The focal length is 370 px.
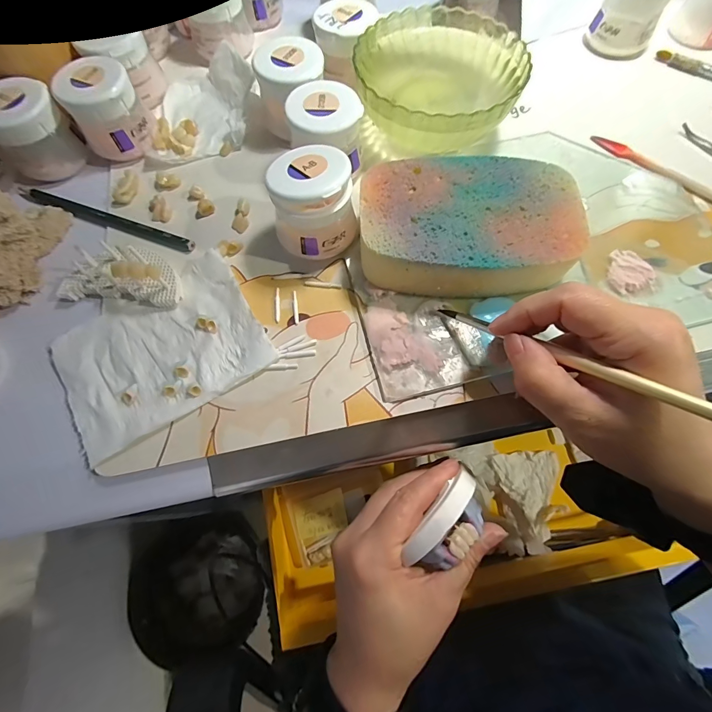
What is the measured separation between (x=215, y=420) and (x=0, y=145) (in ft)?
0.86

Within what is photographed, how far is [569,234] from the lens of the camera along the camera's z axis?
0.22 m

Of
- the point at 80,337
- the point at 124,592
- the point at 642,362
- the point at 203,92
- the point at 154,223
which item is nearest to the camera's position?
the point at 642,362

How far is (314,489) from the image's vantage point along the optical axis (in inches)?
14.60

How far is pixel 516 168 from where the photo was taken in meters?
0.24

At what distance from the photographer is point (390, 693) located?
7.51 inches

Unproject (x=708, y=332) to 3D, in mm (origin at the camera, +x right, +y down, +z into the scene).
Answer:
(226, -15, 234)

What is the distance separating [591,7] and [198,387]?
49.7 centimetres

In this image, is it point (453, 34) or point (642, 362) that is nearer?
point (642, 362)

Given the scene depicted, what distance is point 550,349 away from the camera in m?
0.17

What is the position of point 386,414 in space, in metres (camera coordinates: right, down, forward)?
(0.018, 0.034, 0.213)

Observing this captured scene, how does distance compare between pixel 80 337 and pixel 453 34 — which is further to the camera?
pixel 453 34

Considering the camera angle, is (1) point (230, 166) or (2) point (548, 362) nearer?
(2) point (548, 362)

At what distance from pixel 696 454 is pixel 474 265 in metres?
0.13

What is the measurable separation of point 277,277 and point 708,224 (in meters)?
0.31

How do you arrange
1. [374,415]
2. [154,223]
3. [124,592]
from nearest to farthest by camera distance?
[374,415] < [154,223] < [124,592]

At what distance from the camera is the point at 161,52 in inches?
13.30

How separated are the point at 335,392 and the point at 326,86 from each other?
20.7cm

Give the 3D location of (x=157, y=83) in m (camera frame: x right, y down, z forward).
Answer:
(-0.168, -0.231, 0.309)

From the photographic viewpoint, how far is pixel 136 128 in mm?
278

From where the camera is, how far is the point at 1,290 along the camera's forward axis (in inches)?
9.19

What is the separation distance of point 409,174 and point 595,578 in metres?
0.36

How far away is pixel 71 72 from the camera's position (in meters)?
0.26
